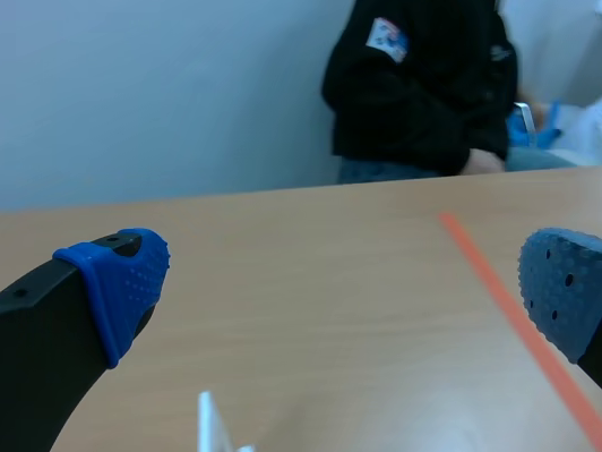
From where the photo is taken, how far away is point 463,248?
50.0 centimetres

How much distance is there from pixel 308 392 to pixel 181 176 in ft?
1.988

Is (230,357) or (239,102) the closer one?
(230,357)

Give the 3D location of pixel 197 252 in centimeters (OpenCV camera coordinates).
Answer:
(-11.7, 2.9, 50.6)

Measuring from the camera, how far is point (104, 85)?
0.730m

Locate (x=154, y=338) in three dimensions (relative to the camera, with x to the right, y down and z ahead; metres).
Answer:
(-0.133, 0.102, 0.406)

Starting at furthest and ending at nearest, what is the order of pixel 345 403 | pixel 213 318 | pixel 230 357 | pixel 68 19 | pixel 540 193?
pixel 68 19
pixel 540 193
pixel 213 318
pixel 230 357
pixel 345 403

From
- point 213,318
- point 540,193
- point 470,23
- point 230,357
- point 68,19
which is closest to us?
point 230,357

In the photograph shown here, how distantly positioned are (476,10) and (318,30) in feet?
0.903

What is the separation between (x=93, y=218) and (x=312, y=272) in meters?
0.297

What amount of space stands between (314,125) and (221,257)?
475mm

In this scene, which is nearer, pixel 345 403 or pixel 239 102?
pixel 345 403

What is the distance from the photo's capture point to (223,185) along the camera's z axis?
35.68 inches

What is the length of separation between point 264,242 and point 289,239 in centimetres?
2.9

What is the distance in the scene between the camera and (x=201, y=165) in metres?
0.866

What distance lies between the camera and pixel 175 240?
1.715 ft

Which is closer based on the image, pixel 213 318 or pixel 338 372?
pixel 338 372

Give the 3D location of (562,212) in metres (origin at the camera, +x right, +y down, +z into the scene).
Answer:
(0.333, -0.017, 0.556)

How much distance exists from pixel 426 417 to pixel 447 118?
0.573m

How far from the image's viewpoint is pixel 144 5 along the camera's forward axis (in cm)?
68.1

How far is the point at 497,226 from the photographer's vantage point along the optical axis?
53.3 centimetres

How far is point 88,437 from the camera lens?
1.087 feet

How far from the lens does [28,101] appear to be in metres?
0.707
